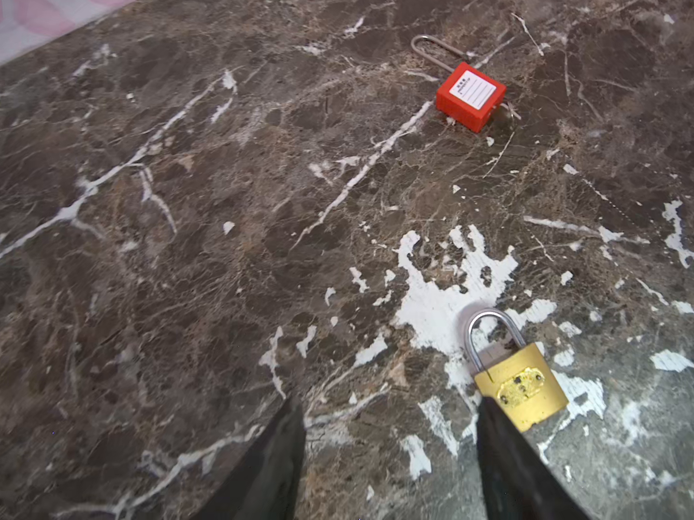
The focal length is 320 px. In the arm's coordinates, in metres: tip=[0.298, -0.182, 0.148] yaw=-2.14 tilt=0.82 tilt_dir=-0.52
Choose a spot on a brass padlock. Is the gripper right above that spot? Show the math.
Brass padlock: pixel (521, 387)
Where the gripper would land: (394, 383)
Gap right in the picture ≈ 0.081 m
Gap up in the picture ≈ -0.002 m
Picture right, in the arm's axes = (cos(yaw), sin(yaw)) = (cos(-2.14), sin(-2.14)) = (-0.539, -0.842)
Picture up, in the arm's axes = (-sin(yaw), cos(yaw)) = (0.842, -0.539)
Move = gap right × picture right + gap up × picture up = 0.081 × (-0.539, -0.842) + (-0.002) × (0.842, -0.539) = (-0.045, -0.067) m
Goal = tip + move = (0.298, -0.182) + (-0.045, -0.067) = (0.253, -0.249) m
Length of the move = √((-0.045)² + (-0.067)²) = 0.081 m
Lined up (within 0.02 m)? 0.081 ≥ 0.02, so no
